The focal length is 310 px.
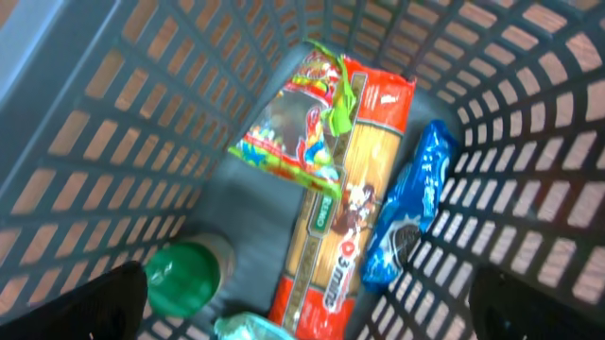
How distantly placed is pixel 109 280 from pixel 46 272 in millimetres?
175

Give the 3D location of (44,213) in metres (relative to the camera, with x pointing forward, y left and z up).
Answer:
(0.174, 0.148, -0.025)

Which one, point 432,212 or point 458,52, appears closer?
point 458,52

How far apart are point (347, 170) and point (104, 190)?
0.707ft

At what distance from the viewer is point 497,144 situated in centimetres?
27.9

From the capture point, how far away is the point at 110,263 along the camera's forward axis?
0.259 metres

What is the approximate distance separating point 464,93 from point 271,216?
9.67 inches

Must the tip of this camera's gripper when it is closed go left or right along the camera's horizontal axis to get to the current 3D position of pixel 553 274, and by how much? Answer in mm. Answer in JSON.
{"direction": "right", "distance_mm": 137}

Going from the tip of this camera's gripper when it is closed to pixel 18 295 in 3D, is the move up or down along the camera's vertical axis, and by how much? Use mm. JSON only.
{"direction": "down", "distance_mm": 43}

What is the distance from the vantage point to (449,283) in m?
0.244

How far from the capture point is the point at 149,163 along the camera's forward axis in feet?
0.787

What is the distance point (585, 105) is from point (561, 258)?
0.105 m

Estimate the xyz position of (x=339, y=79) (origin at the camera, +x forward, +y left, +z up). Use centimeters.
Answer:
(30.6, -3.6, 9.1)

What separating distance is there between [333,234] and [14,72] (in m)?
0.268

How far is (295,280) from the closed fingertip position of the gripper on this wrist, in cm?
24.7

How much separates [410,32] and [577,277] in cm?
21.7

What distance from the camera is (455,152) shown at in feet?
1.067

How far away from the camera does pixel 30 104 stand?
13.8cm

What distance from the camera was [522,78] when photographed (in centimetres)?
24.2

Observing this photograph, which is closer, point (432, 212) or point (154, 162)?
point (154, 162)

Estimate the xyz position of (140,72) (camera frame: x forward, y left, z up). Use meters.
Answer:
(0.184, 0.099, 0.060)

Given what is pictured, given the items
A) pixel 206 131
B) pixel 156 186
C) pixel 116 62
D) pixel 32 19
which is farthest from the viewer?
pixel 206 131

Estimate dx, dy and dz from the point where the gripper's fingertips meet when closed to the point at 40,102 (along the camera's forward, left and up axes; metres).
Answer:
(0.046, 0.121, 0.066)

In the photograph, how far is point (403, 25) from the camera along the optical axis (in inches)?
10.55

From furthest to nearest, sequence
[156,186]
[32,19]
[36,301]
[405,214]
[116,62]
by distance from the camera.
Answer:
[405,214]
[156,186]
[36,301]
[116,62]
[32,19]

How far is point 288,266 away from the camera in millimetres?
337
